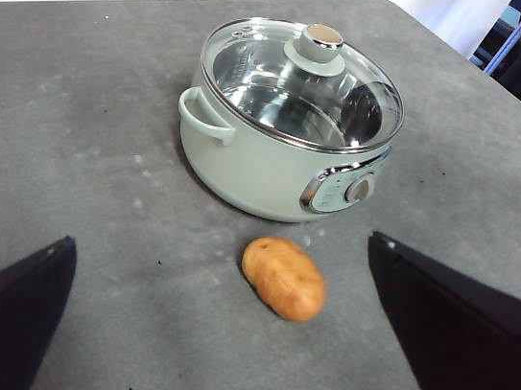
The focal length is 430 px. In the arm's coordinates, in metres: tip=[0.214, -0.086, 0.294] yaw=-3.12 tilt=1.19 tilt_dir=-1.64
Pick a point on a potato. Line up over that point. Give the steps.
Potato: at (287, 280)
Spot straight below the gripper: below the picture
Gap right in the picture ≈ 0.115 m
Gap up in the picture ≈ 0.146 m
Picture right, in the arm's axes = (cos(yaw), sin(yaw)) = (cos(-3.12), sin(-3.12)) = (-1.000, -0.022)
Picture up, in the arm's axes = (-sin(yaw), cos(yaw)) = (0.022, -1.000)
Move = gap right · picture right + gap up · picture up = 0.115 · (-1.000, -0.022) + 0.146 · (0.022, -1.000) = (-0.112, -0.149) m
Goal = tip + move = (0.214, -0.086) + (-0.112, -0.149) = (0.102, -0.235) m
Length of the move = √((-0.112)² + (-0.149)²) = 0.186 m
Lined up to begin with (within 0.02 m)? 0.186 ≥ 0.02, so no
